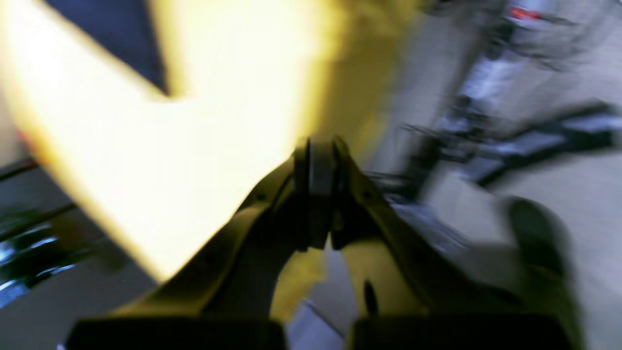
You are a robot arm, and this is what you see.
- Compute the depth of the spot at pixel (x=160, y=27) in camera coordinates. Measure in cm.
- 17.8 centimeters or so.
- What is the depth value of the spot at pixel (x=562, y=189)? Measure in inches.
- 25.5 inches from the camera.
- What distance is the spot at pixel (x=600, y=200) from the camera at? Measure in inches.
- 24.2 inches from the camera.
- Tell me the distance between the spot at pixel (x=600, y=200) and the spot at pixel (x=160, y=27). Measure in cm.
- Close to 90.7 centimeters.
